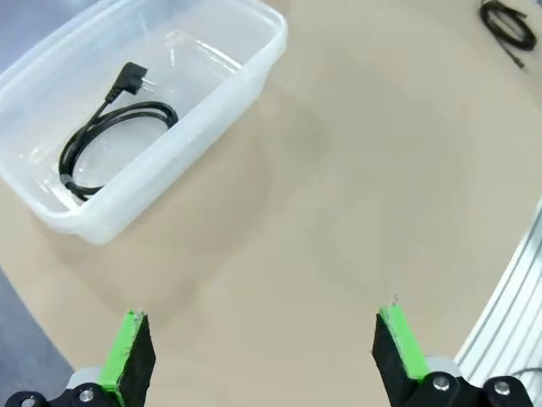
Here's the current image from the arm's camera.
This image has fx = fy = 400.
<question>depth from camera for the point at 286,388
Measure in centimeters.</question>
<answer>36.8</answer>
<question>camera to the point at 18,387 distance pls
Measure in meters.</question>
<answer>1.050</answer>
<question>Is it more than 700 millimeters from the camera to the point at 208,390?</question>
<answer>No</answer>
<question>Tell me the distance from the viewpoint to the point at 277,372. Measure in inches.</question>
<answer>14.7</answer>
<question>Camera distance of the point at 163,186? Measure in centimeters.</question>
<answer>42.2</answer>
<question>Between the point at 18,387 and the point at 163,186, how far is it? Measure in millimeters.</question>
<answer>1145</answer>
